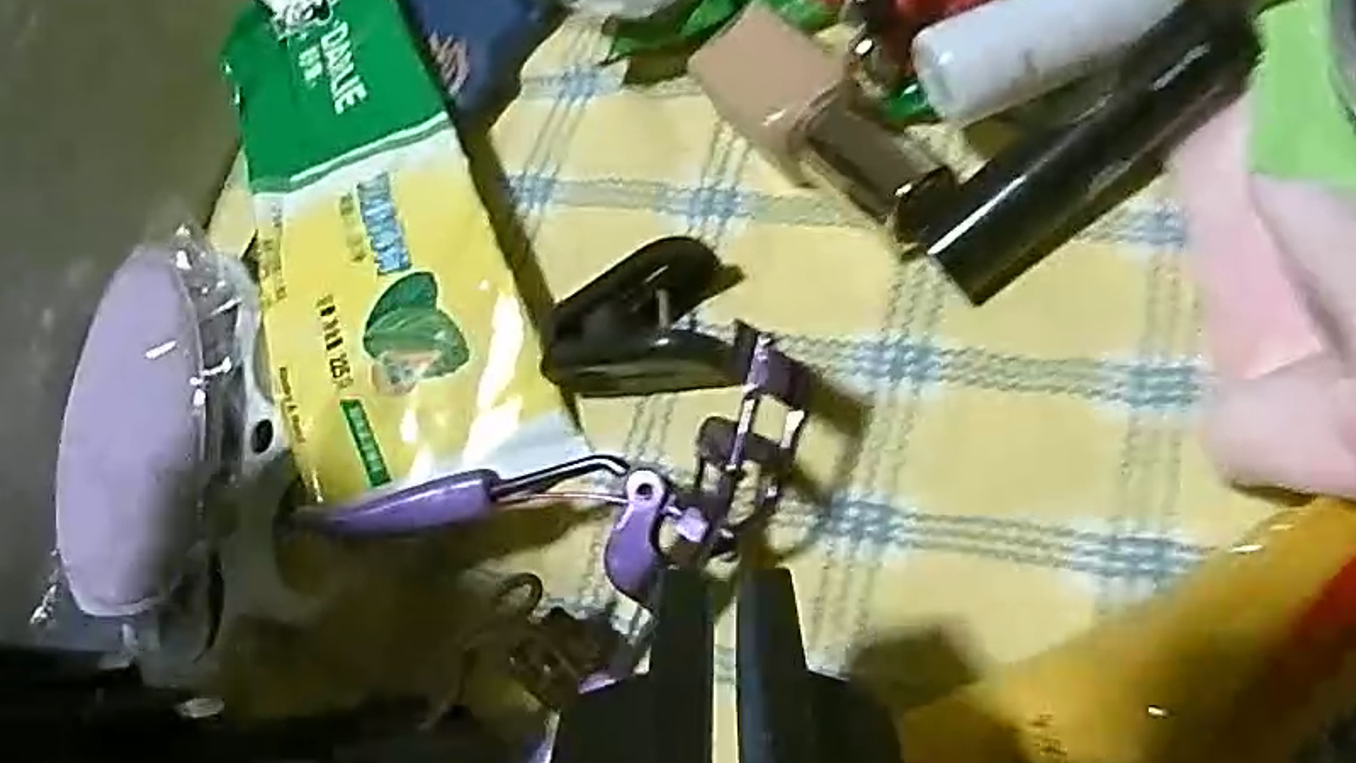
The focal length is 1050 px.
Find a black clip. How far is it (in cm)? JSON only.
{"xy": [614, 337], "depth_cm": 19.7}
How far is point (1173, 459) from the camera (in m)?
0.155
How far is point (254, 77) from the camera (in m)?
0.270
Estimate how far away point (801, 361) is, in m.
0.189
